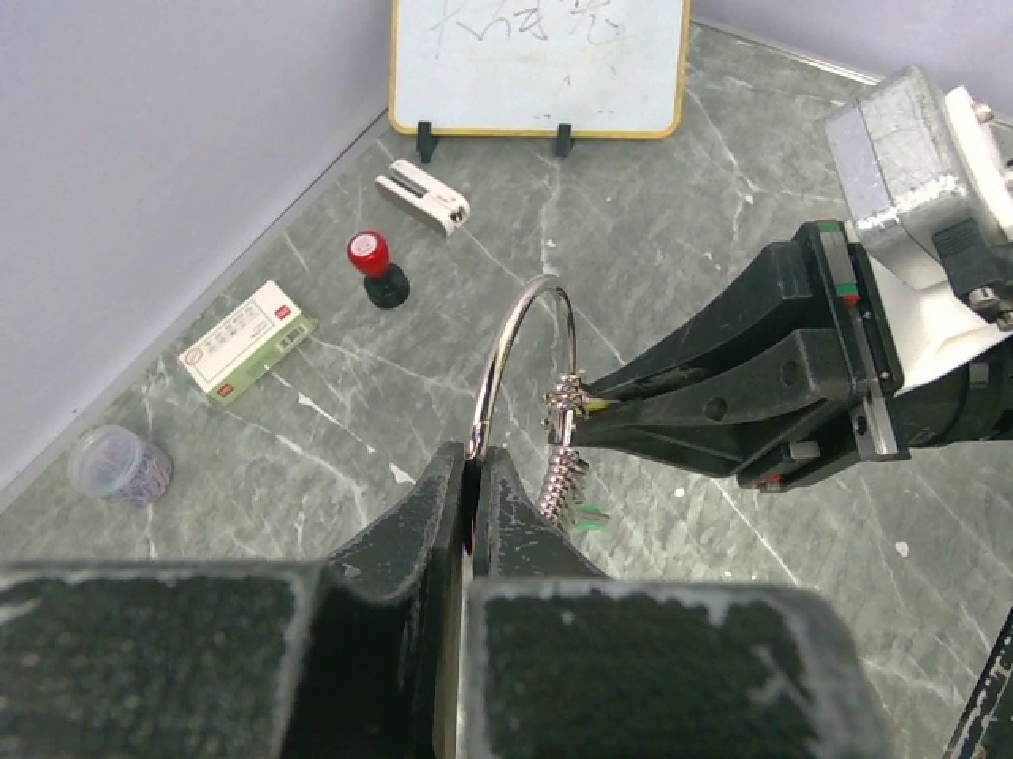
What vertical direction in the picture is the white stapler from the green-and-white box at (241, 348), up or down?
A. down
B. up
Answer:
B. up
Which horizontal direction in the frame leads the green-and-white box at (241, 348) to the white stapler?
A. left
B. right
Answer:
B. right
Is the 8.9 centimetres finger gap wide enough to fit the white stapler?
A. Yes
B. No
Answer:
A. Yes
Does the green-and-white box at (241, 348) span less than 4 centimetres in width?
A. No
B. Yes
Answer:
A. No
